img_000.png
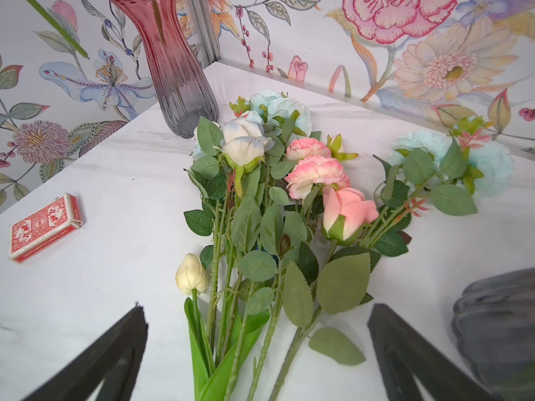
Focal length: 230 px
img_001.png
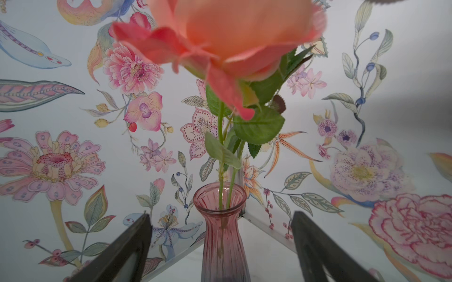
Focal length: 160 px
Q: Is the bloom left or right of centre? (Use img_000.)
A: right
